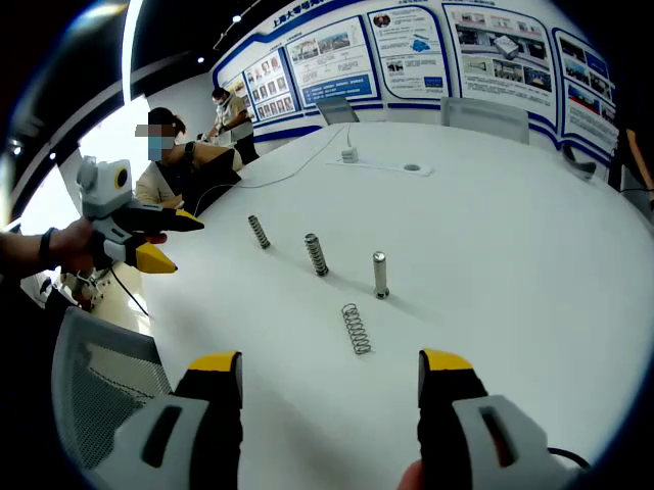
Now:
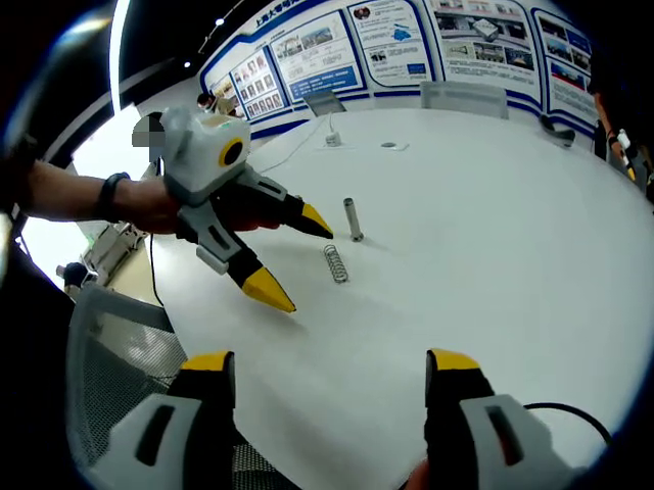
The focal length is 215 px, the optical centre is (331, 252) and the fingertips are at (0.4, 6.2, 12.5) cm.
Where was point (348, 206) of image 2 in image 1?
[379, 263]
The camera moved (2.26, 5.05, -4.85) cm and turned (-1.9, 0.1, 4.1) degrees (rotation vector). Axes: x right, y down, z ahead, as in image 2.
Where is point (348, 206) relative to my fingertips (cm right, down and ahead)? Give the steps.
In image 1: (379, 263)
Lens distortion: small
With the camera's turn undone = (379, 263) rotated by (1.9, -0.1, -4.1) degrees = (379, 252)
Shift in y = 252 - 206 = 46 px
Pixels from centre = 252 - 252 = 0 px
Depth = (focal length · move down - pixels from centre · move ahead) / shift = (215 · 5.05 - 0 · (-4.85)) / 46 = (1085.75 - 0) / 46 = 1085.75 / 46 = 23.6 cm
Right of the camera = (x - centre x) · depth / focal length = (348 - 331) · 23.6 / 215 = 1.9 cm
Down from the camera = (y - centre y) · depth / focal length = (206 - 252) · 23.6 / 215 = -5.0 cm
Offset = (right, down, depth) - fingertips = (1.9, -5.0, 23.6) - (0.4, 6.2, 12.5) = (1.5, -11.2, 11.1) cm
Would the fingertips close on that exact spot? no
